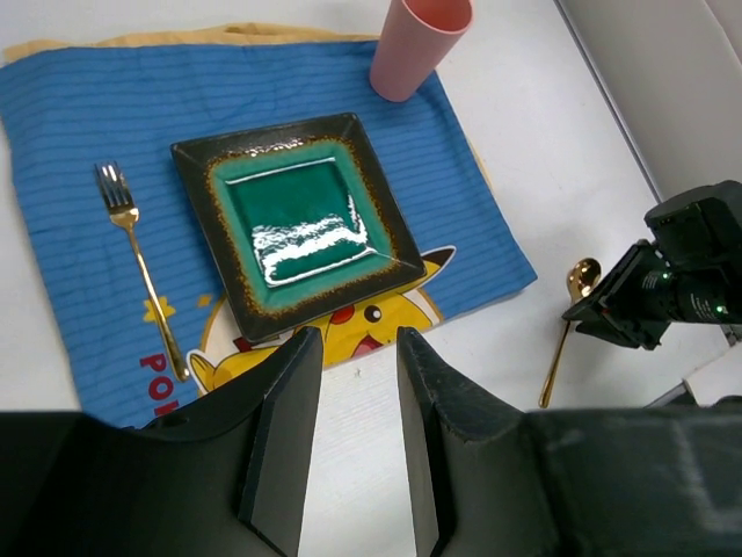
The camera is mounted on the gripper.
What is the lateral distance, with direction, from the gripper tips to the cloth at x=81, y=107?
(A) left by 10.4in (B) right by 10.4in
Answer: (A) left by 10.4in
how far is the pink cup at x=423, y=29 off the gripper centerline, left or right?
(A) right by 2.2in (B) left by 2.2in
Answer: (A) right by 2.2in
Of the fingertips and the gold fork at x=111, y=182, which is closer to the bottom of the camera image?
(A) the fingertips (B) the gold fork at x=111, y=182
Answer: (A) the fingertips
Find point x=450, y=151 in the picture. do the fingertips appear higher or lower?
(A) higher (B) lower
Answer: (B) lower
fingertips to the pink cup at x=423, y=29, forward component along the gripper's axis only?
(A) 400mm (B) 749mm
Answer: (A) 400mm
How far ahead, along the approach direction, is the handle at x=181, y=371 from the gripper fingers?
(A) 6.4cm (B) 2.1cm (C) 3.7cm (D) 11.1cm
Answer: (D) 11.1cm
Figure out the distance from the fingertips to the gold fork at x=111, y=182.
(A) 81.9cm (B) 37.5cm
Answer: (B) 37.5cm
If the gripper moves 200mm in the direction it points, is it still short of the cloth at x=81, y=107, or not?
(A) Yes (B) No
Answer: (A) Yes
